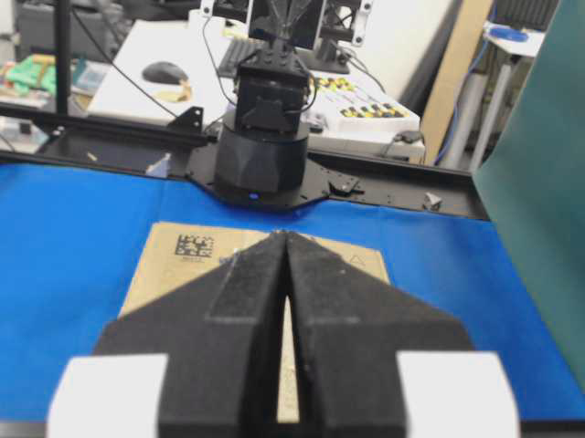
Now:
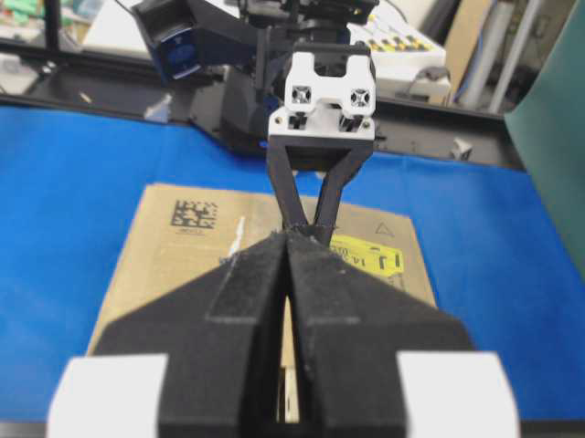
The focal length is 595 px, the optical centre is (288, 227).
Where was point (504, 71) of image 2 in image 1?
[480, 138]
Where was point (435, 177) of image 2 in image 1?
[408, 225]
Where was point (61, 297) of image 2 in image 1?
[73, 325]
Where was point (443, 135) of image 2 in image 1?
[416, 190]
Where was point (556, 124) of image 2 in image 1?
[514, 178]
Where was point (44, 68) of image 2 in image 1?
[54, 131]
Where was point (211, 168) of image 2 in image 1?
[206, 216]
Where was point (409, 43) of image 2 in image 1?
[386, 110]
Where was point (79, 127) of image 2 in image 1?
[87, 181]
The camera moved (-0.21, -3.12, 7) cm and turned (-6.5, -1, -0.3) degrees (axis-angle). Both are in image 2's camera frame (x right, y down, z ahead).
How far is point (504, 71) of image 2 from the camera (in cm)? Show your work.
In image 1: (480, 138)
Lens distortion: small
Corrected for the turn = (480, 138) rotated by (6.5, 1, 0.3) degrees = (497, 68)
Disparity in x = 497 - 504 = -7 px, too small to triangulate
Estimated depth ~ 217.8 cm
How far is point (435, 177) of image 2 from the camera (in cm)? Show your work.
In image 1: (408, 225)
Lens distortion: small
Corrected for the turn = (408, 225) rotated by (6.5, 1, 0.3) degrees = (420, 158)
Disparity in y = 158 - 177 = -19 px
Pixels from centre = 158 - 227 = -69 px
Depth = (focal length * move down - pixels from centre * move ahead) / disparity = (595 * (-3.12) - (-69) * 7) / (-19) = (-1856.4 - (-483)) / (-19) = -1373.4 / (-19) = 72.3 cm
